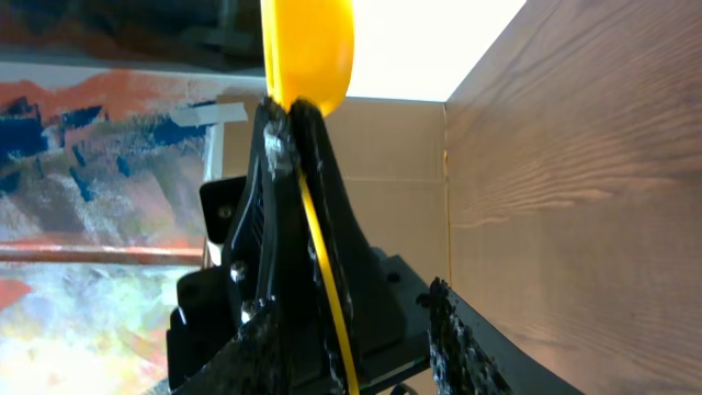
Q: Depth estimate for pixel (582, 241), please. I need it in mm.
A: ~441mm
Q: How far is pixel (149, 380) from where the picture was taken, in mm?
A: ~791mm
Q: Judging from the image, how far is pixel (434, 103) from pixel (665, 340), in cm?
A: ~73.0cm
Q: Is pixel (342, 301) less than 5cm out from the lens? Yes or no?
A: no
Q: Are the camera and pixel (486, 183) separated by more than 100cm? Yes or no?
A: no
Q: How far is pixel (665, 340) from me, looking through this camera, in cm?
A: ~33.3cm
